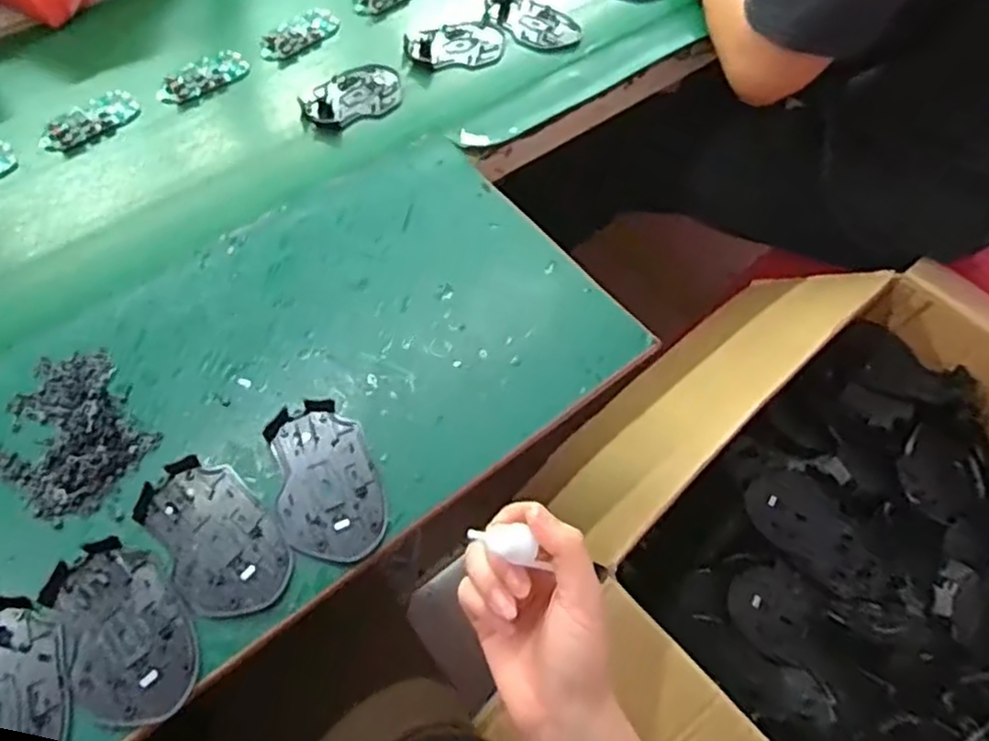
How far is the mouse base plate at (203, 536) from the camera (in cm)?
47.5
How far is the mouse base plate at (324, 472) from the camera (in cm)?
50.0
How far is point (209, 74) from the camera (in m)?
0.74
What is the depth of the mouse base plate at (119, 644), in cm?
44.2
